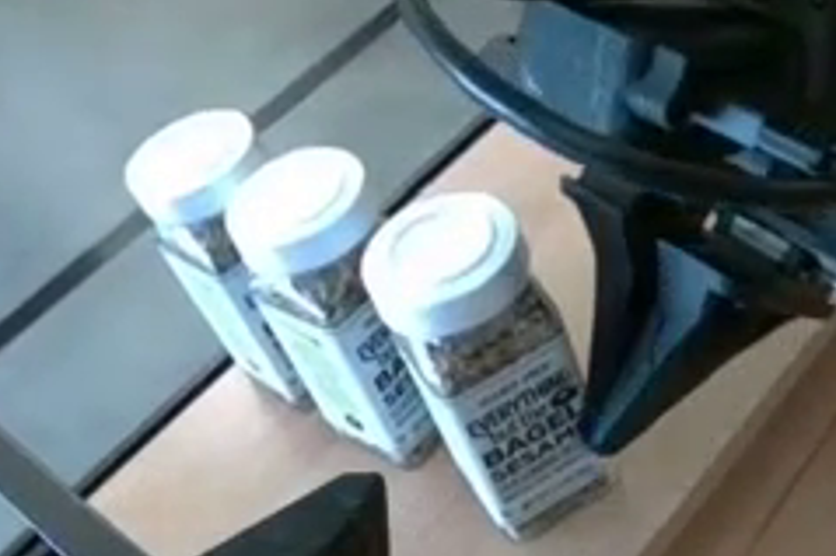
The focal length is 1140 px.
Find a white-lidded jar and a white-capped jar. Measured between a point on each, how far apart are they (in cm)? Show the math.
White-lidded jar: at (187, 166), depth ≈ 36.7 cm
White-capped jar: at (459, 298), depth ≈ 29.4 cm
Gap in the image plane ≈ 10.5 cm
Depth gap = 36.7 − 29.4 = 7.3 cm
Distance = √(gap in the image plane² + depth gap²) = √(10.5² + 7.3²) = 12.8 cm
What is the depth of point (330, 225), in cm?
33.0
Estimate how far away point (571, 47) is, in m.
0.26
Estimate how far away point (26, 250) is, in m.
2.13
